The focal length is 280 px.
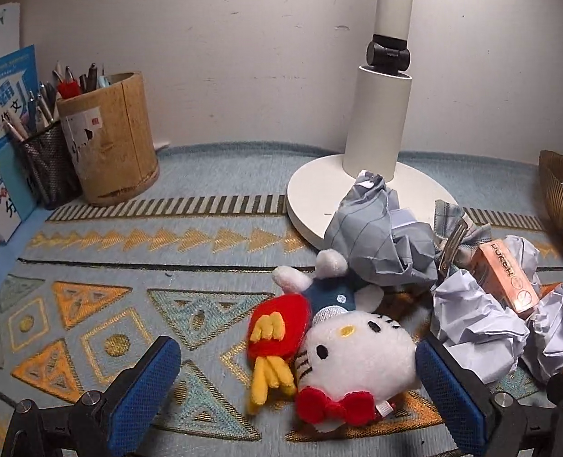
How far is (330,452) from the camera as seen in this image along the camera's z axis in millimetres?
99

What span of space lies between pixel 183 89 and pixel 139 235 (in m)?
0.16

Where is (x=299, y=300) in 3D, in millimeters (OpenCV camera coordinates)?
(9, 35, 134)

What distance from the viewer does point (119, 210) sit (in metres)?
0.24

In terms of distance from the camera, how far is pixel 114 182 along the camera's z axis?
237mm

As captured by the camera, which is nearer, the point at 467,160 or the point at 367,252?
the point at 367,252

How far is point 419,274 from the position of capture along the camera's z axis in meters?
0.12

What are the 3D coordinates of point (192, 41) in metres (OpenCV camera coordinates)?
(-0.092, -0.193, 0.231)

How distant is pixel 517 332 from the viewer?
0.09 metres

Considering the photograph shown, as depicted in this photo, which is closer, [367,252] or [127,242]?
[367,252]

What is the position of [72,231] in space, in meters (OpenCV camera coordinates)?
(-0.205, -0.003, 0.221)

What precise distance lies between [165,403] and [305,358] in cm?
7.8

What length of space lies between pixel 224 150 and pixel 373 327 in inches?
10.29

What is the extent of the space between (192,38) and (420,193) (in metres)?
0.27

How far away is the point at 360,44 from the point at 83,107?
0.26 metres

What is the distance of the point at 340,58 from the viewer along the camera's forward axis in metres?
0.24

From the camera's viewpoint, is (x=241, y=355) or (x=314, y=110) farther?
(x=314, y=110)

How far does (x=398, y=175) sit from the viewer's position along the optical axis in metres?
0.26

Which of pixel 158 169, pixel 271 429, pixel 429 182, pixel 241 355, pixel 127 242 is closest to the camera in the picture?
pixel 271 429

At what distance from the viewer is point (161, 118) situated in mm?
285

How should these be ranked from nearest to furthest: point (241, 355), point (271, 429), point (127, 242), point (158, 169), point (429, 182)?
point (271, 429) → point (241, 355) → point (127, 242) → point (429, 182) → point (158, 169)

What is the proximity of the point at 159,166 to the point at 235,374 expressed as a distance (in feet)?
0.84

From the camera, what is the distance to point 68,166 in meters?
0.25
